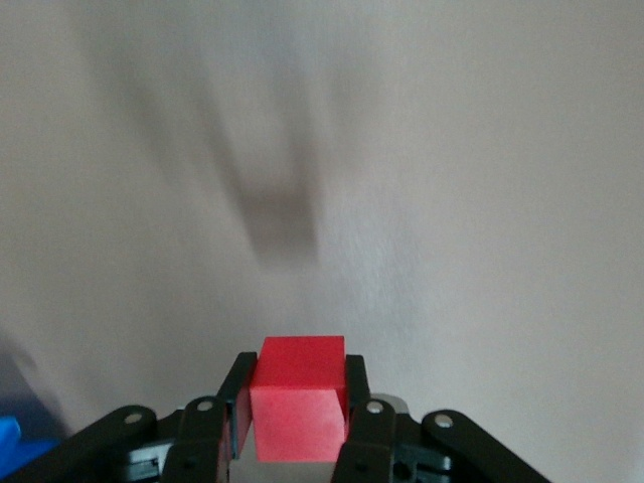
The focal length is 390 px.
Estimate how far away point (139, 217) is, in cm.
21.7
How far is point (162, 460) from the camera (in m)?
0.106
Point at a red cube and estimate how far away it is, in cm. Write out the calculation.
Pixel: (298, 386)
Edge pixels: (299, 337), (299, 460)
Span in pixels = 460 − 337 = 123 px
Actual span ≈ 4.5 cm
Depth = focal length × actual span / span in pixels = 390 × 4.5 / 123 = 14.3 cm
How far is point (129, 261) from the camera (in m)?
0.226
